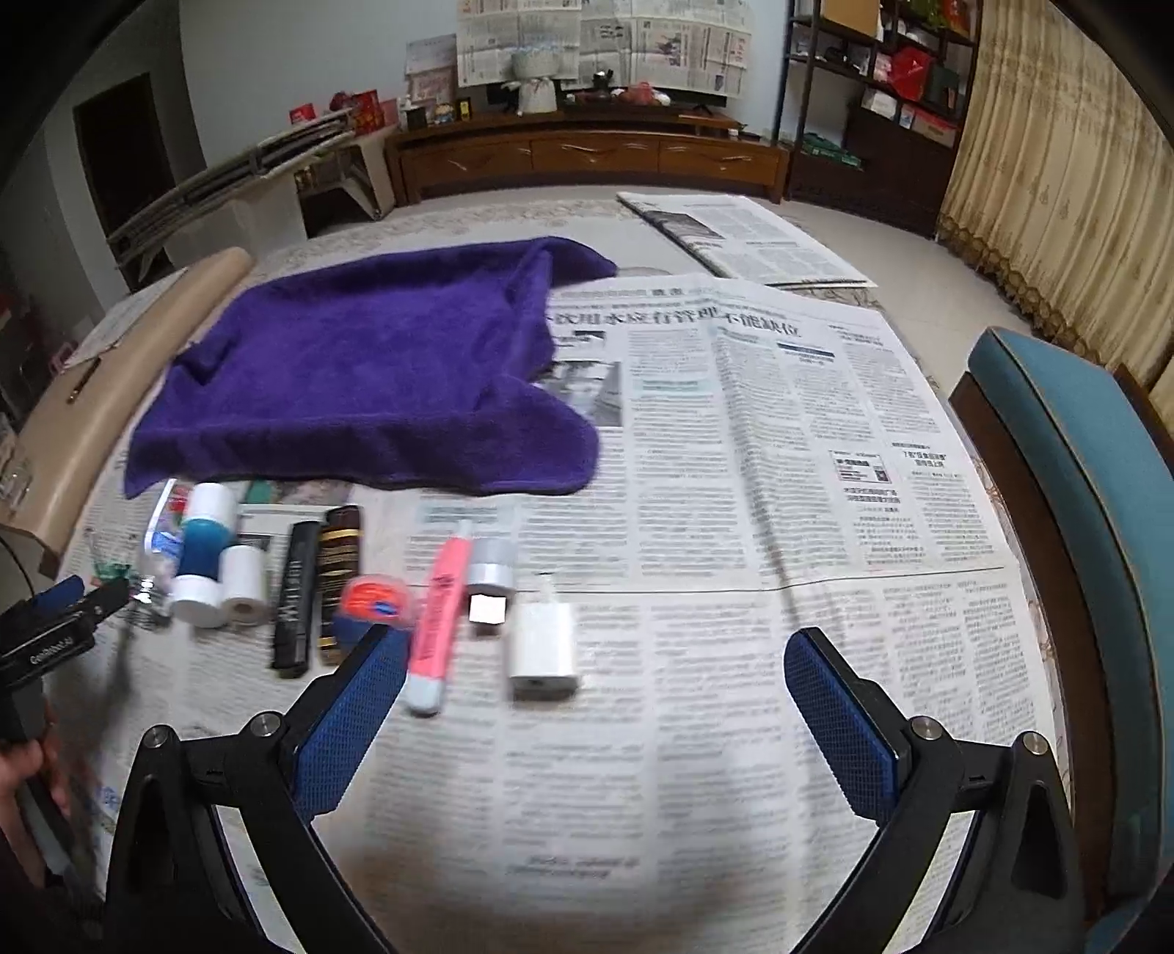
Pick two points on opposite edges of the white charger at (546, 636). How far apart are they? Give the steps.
Actual span ≈ 2.4 cm
Opposite edges: (507, 640), (573, 635)
Apparent span = √((573 − 507)² + (640 − 635)²) = 66 px
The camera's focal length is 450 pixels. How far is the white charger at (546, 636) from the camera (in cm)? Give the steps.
Depth = focal length × actual span ÷ apparent span = 450 × 2.4 ÷ 66 = 16.4 cm
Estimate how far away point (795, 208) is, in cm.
165.0
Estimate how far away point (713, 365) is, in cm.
27.4
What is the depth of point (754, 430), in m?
0.24
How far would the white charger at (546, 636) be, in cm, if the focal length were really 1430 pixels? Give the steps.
Depth = focal length × actual span ÷ apparent span = 1430 × 2.4 ÷ 66 = 52.0 cm
